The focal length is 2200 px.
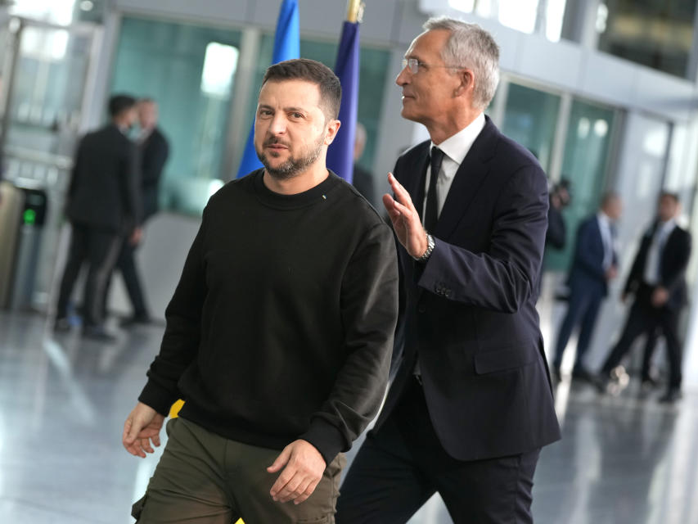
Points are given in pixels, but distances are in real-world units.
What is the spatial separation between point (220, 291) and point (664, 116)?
2115 centimetres

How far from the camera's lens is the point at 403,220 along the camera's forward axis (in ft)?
14.8

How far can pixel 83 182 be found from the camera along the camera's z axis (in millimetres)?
16438

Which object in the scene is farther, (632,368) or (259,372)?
(632,368)

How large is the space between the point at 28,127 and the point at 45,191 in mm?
777

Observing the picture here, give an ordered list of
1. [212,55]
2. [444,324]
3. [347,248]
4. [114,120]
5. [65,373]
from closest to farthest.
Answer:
1. [347,248]
2. [444,324]
3. [65,373]
4. [114,120]
5. [212,55]

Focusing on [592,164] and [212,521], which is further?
[592,164]

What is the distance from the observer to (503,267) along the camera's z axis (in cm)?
483

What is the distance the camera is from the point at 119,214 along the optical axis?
54.2ft

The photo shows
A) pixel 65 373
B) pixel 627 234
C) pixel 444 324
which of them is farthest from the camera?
pixel 627 234

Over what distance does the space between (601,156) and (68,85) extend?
6.87 metres

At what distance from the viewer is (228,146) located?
20366 mm

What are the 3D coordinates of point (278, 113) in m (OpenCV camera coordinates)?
(-0.14, -0.29, 4.27)

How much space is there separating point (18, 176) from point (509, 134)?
4.75 m

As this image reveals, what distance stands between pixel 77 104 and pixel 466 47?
47.7ft

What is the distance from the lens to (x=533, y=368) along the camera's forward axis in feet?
17.3

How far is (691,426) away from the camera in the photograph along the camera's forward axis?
59.1 ft

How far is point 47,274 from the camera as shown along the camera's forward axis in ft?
62.4

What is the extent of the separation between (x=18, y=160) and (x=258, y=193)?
14827 millimetres

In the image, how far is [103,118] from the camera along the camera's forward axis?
20679 mm

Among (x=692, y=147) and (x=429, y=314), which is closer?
(x=429, y=314)

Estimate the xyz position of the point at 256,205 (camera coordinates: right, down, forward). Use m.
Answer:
(-0.19, -0.11, 4.44)

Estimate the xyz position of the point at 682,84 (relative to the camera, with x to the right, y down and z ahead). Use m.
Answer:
(3.87, -2.06, 25.56)
